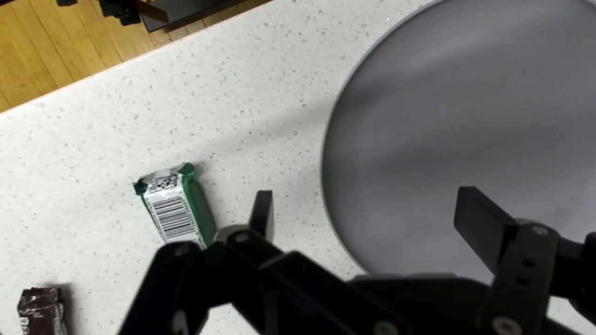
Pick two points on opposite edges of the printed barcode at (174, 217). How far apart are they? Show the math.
Real size ~ 2.7 cm
Edges: (158, 223), (189, 212)
Size in pixels = sqrt((189 - 158)**2 + (223 - 212)**2) = 33 px
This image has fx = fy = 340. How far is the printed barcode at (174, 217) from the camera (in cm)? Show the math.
Distance from the camera = focal length * real size / size in pixels = 340 * 2.7 / 33 = 27.8 cm
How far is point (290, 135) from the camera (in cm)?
27.6
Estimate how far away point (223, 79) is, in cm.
26.2
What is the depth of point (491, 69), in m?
0.260
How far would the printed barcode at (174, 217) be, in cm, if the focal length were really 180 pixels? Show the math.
Distance from the camera = focal length * real size / size in pixels = 180 * 2.7 / 33 = 14.7 cm
